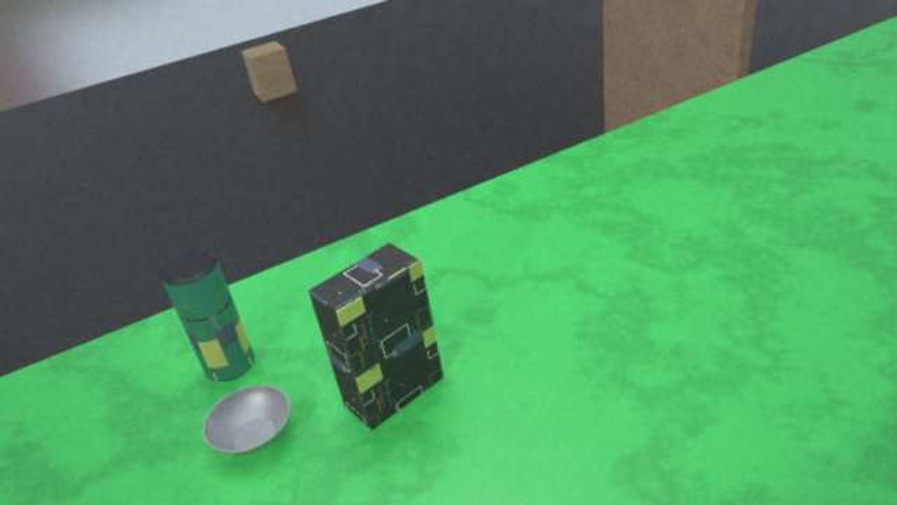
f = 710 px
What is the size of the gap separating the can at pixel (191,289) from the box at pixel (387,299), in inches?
~4.9 inches
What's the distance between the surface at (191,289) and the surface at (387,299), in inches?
~7.7 inches
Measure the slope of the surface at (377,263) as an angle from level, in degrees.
~0 degrees
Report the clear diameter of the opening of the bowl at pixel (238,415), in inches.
~3.0 inches
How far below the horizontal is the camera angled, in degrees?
~35 degrees
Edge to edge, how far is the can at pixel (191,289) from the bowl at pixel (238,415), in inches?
~1.7 inches
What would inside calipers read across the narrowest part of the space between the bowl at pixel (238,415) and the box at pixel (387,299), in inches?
~1.8 inches
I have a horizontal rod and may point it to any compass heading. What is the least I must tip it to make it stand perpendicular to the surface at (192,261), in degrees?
~90 degrees
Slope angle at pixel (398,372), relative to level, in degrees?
~90 degrees
